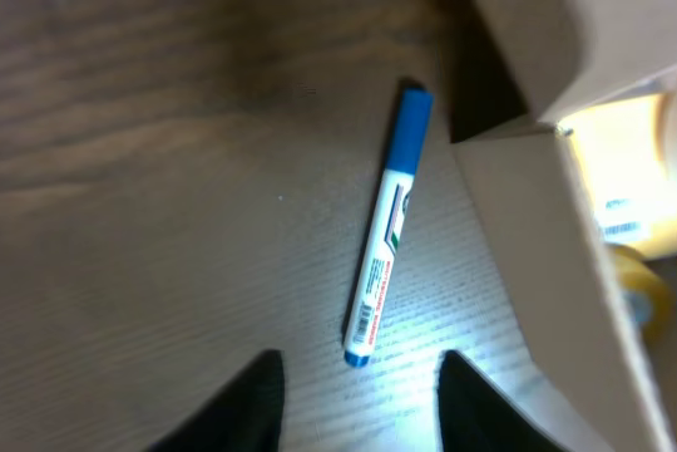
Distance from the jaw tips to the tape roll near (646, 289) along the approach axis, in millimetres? 88 millimeters along the approach axis.
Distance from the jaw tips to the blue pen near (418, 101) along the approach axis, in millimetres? 128 millimeters along the approach axis.
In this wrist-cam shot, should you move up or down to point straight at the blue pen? Up, in its own frame.
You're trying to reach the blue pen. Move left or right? Looks like right.
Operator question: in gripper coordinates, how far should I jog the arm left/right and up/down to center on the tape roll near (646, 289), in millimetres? Shift 137 millimeters right and 39 millimeters down.
